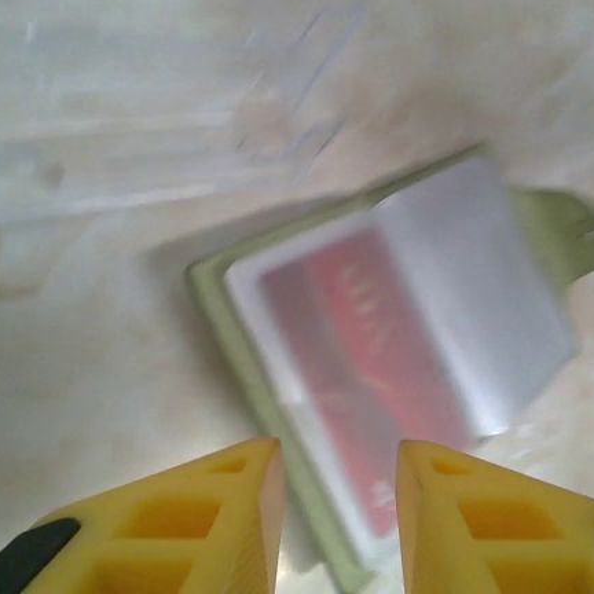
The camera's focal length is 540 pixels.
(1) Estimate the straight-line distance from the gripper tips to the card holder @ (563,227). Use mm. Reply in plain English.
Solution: About 190 mm.
